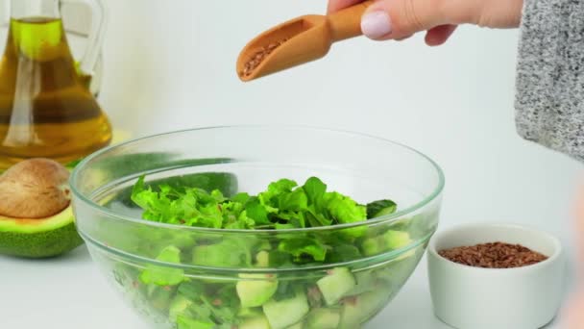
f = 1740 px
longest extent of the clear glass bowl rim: 20.5 cm
